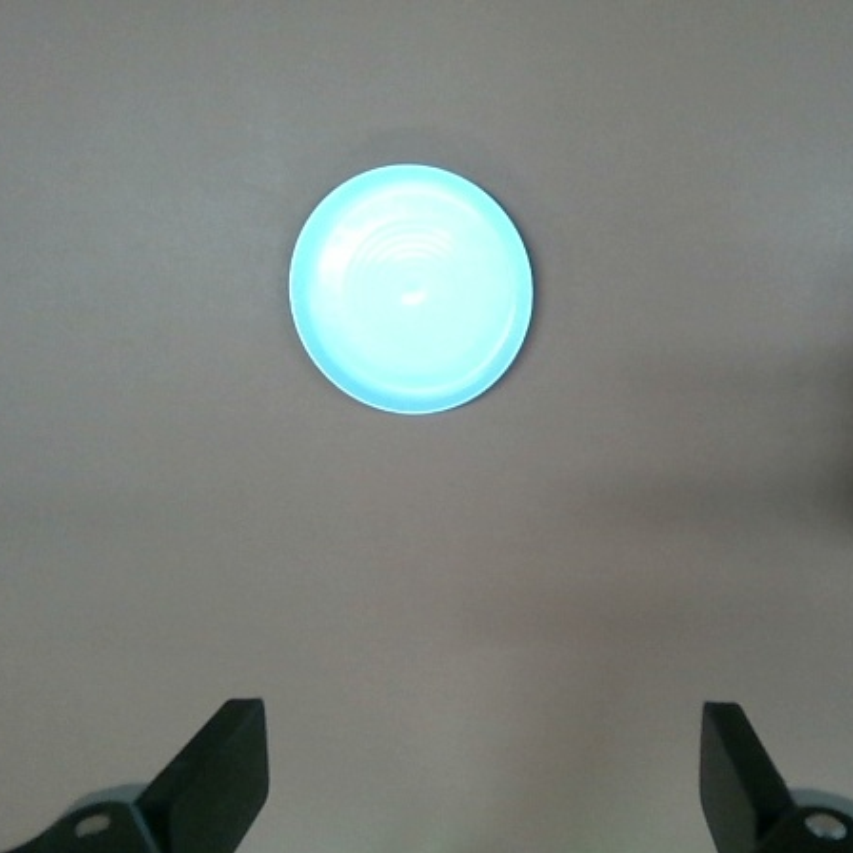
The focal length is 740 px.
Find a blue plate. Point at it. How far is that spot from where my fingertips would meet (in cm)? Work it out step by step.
Where the fingertips would meet: pixel (483, 744), depth ≈ 16.4 cm
Blue plate: pixel (412, 275), depth ≈ 57.4 cm
Forward = object depth − fingertip depth = 57.4 − 16.4 = 41.0 cm
Right of the fingertips ≈ -8.1 cm
Down from the fingertips ≈ -21.0 cm
Total distance = √(forward² + right² + down²) = √(41.0² + (-8.1)² + (-21.0)²) = 46.8 cm
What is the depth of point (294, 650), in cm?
65.0
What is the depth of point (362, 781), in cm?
67.7
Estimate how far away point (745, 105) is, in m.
0.549
